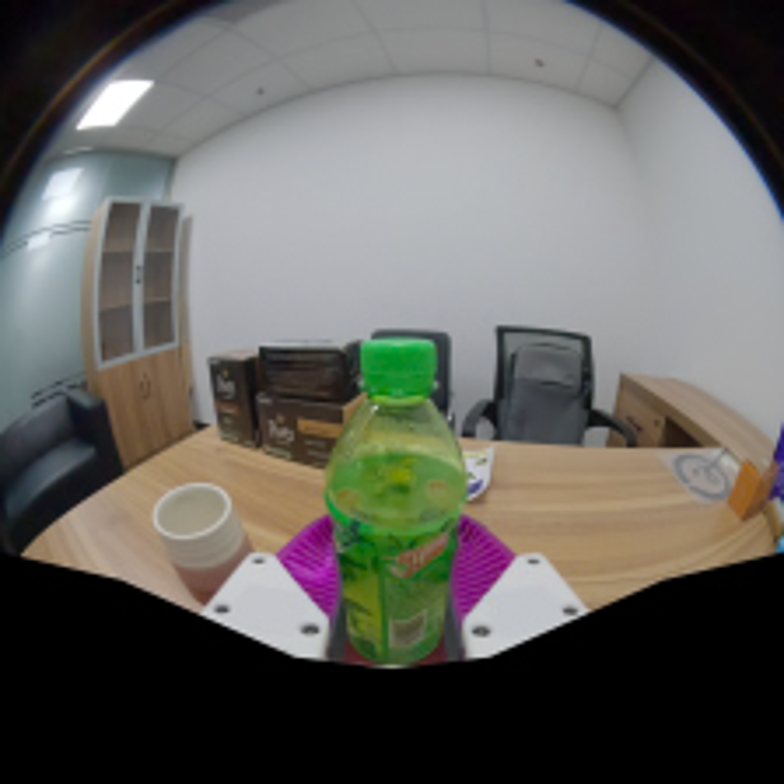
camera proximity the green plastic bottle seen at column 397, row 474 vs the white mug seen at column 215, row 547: the green plastic bottle
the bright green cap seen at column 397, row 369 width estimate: 0.9 inches
